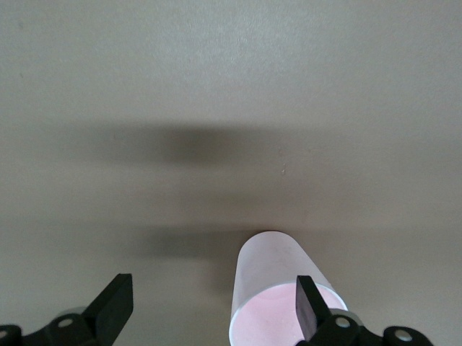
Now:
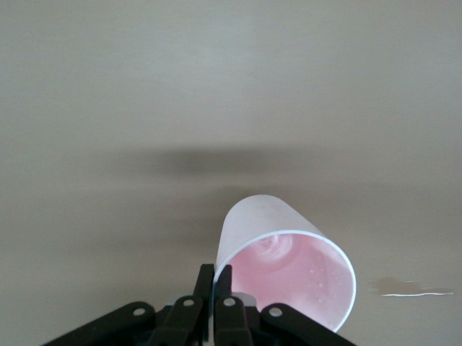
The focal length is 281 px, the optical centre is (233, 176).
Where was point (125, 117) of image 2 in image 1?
[290, 82]
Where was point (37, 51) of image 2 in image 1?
out of view
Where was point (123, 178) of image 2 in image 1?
[270, 166]
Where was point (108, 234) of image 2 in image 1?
[235, 238]
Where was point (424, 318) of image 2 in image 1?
out of view
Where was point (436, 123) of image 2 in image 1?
out of view
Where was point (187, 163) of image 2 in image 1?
[357, 153]
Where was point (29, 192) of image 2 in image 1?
[141, 177]
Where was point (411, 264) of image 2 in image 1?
out of view
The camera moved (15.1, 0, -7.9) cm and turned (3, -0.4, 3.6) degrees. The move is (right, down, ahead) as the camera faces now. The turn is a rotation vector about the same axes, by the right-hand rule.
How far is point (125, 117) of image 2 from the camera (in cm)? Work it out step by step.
In image 1: (290, 82)
Lens distortion: small
Corrected for the turn = (290, 82) rotated by (-3, 0.4, -3.6) degrees = (286, 95)
Disparity in x = 286 - 125 = 161 px
Pixels from centre = 286 - 233 = 53 px
Depth = (focal length * move right - pixels from centre * move ahead) / disparity = (281 * 15.1 - 53 * (-7.9)) / 161 = (4243.1 - (-418.7)) / 161 = 4661.8 / 161 = 29.0 cm
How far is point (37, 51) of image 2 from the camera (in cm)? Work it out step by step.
In image 1: out of view, so can't triangulate
Depth by eye ≈ 26.7 cm
